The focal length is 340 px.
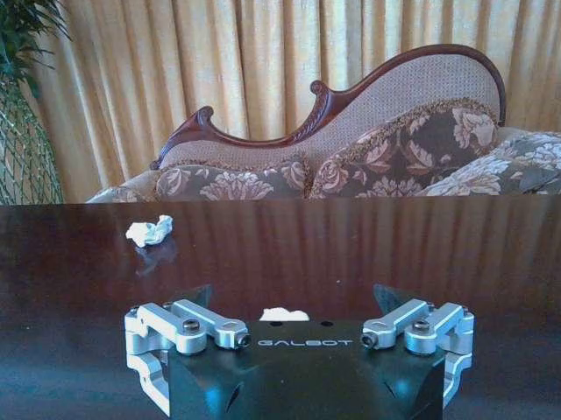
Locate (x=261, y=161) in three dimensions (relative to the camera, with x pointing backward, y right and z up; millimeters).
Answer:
(-1629, -69, 238)

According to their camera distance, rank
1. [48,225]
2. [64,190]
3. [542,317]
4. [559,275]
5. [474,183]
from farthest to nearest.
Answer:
[64,190], [474,183], [48,225], [559,275], [542,317]

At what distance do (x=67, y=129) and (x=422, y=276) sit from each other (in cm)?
274.2

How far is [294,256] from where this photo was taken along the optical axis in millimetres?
368

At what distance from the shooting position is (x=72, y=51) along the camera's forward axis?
86.58 inches

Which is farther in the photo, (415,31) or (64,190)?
(64,190)

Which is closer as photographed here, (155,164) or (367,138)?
(367,138)

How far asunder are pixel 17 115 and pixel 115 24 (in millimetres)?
847

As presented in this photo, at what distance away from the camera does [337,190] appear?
1398 millimetres

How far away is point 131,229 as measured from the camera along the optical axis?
413 mm

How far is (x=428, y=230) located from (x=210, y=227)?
272 mm

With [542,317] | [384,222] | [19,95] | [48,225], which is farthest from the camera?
[19,95]

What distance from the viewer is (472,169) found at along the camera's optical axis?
1135 millimetres

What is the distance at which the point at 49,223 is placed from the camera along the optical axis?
0.531 m

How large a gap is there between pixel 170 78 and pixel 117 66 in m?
0.363

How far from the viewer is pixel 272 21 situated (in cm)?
199.5

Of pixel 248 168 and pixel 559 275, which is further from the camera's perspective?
pixel 248 168

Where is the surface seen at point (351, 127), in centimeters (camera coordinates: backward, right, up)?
(-156.6, 34.6, 38.6)

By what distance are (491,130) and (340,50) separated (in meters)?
1.008

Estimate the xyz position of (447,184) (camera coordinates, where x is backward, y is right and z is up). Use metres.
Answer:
(-1.151, 0.578, 0.093)

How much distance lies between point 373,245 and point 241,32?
201.8cm

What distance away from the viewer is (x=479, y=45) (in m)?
1.893

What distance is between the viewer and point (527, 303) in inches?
10.59
